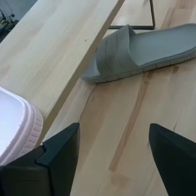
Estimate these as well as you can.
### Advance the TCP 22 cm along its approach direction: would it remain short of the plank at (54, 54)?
no

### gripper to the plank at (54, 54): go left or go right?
left

